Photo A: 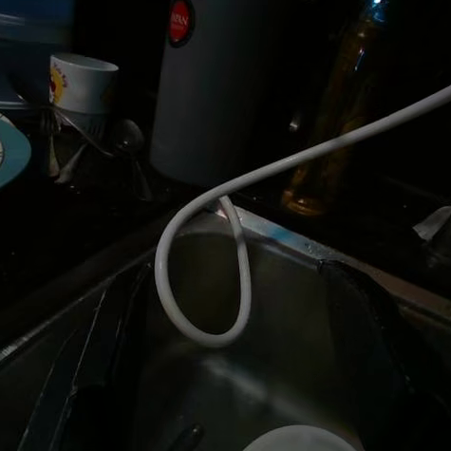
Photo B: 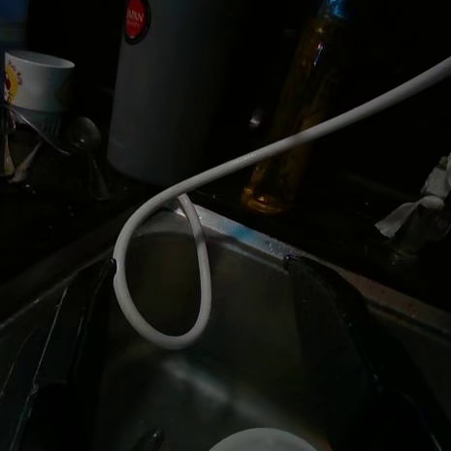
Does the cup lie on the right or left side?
Left.

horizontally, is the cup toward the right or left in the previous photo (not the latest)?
Left.

